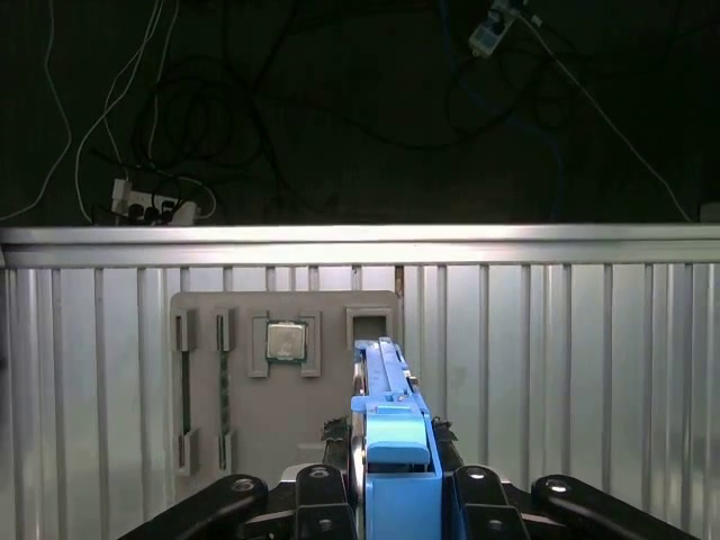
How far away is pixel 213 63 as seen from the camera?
3.972ft

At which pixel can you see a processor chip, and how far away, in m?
(286, 340), 0.393 m

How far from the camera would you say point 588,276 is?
1.374 feet

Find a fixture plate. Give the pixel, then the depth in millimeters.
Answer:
[248,394], 405 millimeters

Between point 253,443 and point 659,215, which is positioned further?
point 659,215

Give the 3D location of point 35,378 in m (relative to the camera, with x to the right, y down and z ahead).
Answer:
(-0.301, 0.096, 0.408)

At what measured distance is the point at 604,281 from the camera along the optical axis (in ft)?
1.376

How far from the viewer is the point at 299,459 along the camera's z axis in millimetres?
407

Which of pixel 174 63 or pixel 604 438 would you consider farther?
pixel 174 63

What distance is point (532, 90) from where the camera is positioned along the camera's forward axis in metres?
1.236

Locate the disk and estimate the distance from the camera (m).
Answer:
(387, 439), 0.123 m

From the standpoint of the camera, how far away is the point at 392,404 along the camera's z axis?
0.469 ft

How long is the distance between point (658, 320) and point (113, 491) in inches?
21.35

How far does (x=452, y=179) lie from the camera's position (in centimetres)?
123.9

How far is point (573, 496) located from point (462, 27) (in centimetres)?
135.7

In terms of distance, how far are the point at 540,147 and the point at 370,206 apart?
0.506 metres

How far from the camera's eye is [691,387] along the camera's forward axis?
1.396 feet

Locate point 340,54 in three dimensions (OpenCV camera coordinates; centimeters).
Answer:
(-5.4, -60.6, 121.3)

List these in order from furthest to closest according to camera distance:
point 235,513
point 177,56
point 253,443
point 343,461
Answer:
point 177,56, point 253,443, point 343,461, point 235,513

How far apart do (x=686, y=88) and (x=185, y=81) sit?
1407 mm
